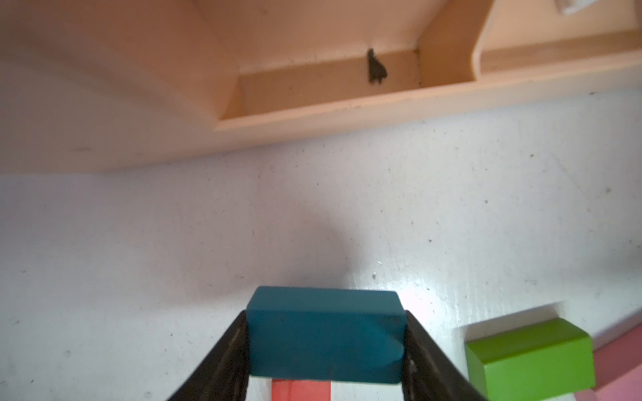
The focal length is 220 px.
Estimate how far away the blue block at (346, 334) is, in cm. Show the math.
Actual size ≈ 5.5 cm
Edges: (248, 331), (403, 337)
Size in the image = √((403 - 248)² + (337 - 331)²) = 155 px
Depth = focal length · actual size / size in the image = 220 · 5.5 / 155 = 7.8 cm
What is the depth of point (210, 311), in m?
0.117
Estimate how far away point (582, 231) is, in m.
0.123
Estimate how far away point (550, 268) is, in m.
0.124
